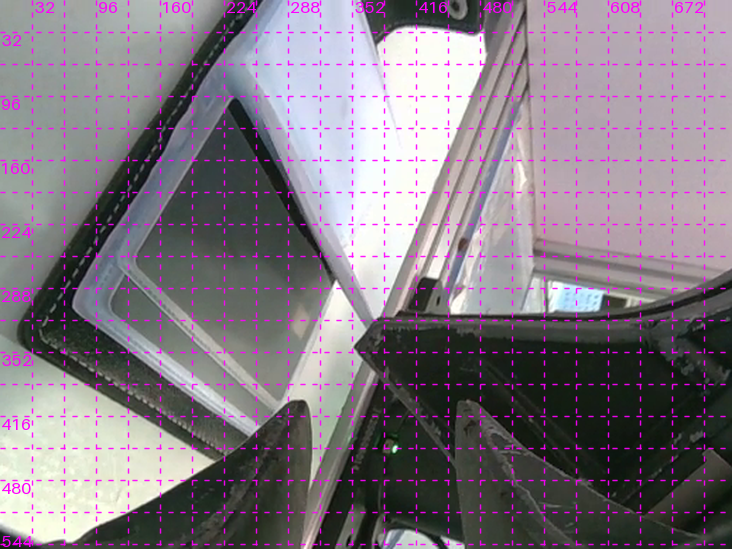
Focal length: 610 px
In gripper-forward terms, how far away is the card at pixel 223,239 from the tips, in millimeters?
49 mm.

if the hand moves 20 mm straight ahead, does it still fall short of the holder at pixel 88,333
Nope.

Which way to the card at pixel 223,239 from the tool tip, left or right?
Left.

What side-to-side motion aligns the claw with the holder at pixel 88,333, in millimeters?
Left by 68 mm.

